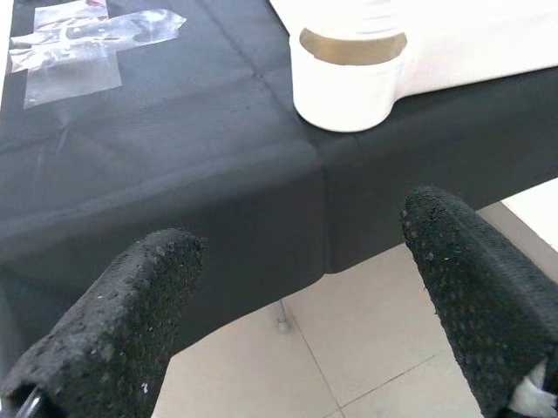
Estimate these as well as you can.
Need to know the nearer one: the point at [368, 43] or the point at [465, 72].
point at [368, 43]
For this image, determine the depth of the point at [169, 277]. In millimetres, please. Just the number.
79
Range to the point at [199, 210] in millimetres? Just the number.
195
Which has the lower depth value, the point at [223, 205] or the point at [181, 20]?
point at [223, 205]
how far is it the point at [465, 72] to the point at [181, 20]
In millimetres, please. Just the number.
248
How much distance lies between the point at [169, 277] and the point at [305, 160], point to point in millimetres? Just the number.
144
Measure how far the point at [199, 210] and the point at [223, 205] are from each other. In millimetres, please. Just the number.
14
